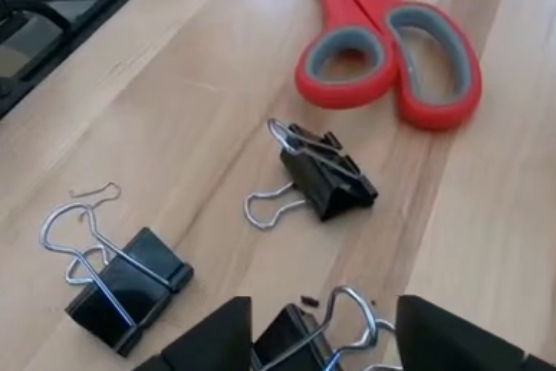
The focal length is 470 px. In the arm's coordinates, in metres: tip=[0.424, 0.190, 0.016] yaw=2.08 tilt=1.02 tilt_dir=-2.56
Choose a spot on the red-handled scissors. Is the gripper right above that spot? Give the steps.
Red-handled scissors: at (394, 63)
Where the gripper would land: (327, 338)
Error right in the image ≈ 0.032 m
Error up in the image ≈ 0.105 m
Image right, in the arm's axes = (cos(yaw), sin(yaw)) = (cos(2.08), sin(2.08)) = (-0.487, 0.873)
Image up, in the arm's axes = (-sin(yaw), cos(yaw)) = (-0.873, -0.487)
Move = error right × image right + error up × image up = 0.032 × (-0.487, 0.873) + 0.105 × (-0.873, -0.487) = (-0.107, -0.023) m
New position = tip + move = (0.424, 0.190) + (-0.107, -0.023) = (0.317, 0.167) m
Length of the move = √((-0.107)² + (-0.023)²) = 0.109 m
Lined up (within 0.02 m)? 0.109 ≥ 0.02, so no
